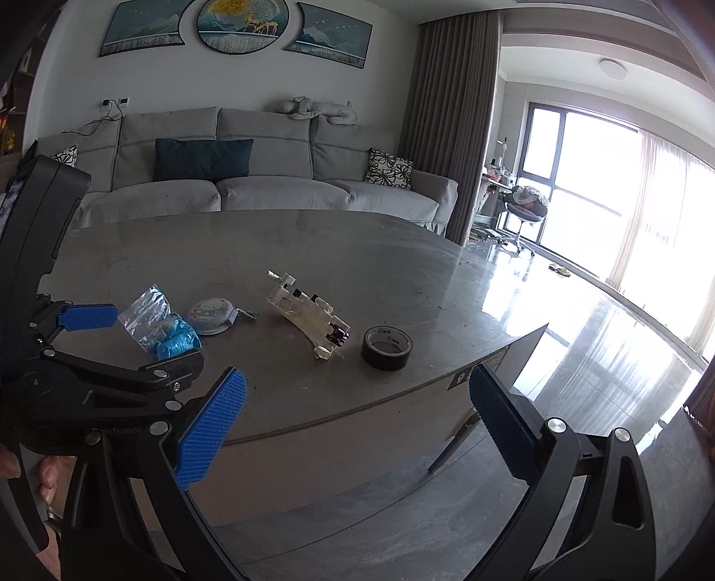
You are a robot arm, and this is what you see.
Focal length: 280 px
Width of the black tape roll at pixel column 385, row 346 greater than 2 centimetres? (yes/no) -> yes
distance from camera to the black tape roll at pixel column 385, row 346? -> 26.3 centimetres
